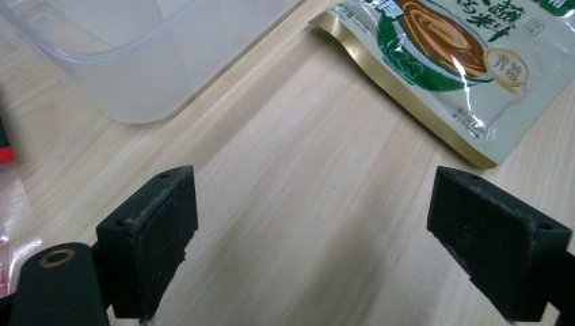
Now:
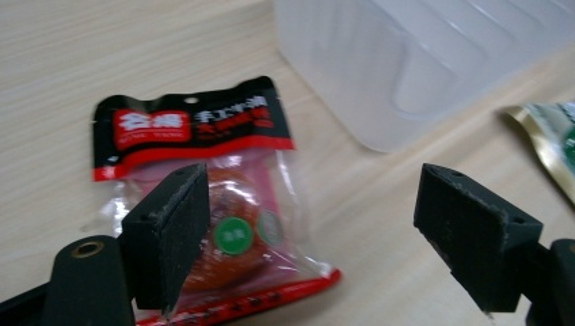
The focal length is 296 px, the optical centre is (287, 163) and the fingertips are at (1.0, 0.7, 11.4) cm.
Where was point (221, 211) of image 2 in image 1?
out of view
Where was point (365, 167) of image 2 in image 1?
[138, 149]
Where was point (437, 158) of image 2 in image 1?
[237, 105]
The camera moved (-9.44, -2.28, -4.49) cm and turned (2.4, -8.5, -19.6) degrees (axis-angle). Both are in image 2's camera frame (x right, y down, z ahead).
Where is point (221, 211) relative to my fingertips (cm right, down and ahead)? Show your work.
Match in image 1: out of view, so can't triangulate
Estimated depth ≈ 14.6 cm
Right of the camera = (x - centre x) × depth / focal length = (221 - 287) × 14.6 / 296 = -3.3 cm
Down from the camera = (y - centre y) × depth / focal length = (211 - 163) × 14.6 / 296 = 2.4 cm
Offset = (right, down, depth) - fingertips = (-3.3, 2.4, 14.6) - (1.0, 0.7, 11.4) = (-4.3, 1.7, 3.2) cm
Is that point where the fingertips would close? no
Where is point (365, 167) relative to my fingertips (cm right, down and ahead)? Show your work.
Match in image 1: (138, 149)
Lens distortion: small
Corrected for the turn = (138, 149) rotated by (-2.4, 8.5, 19.6) degrees = (199, 123)
Parallax in x = 199 - 365 = -166 px
Pixels from centre = 199 - 287 = -88 px
Depth = (focal length × move right - pixels from centre × move ahead) / parallax = (296 × (-9.44) - (-88) × (-4.49)) / (-166) = (-2794.24 - 395.12) / (-166) = -3189.36 / (-166) = 19.2 cm
Right of the camera = (x - centre x) × depth / focal length = (365 - 287) × 19.2 / 296 = 5.1 cm
Down from the camera = (y - centre y) × depth / focal length = (167 - 163) × 19.2 / 296 = 0.3 cm
Offset = (right, down, depth) - fingertips = (5.1, 0.3, 19.2) - (1.0, 0.7, 11.4) = (4.1, -0.4, 7.8) cm
Is that point where the fingertips would close? no
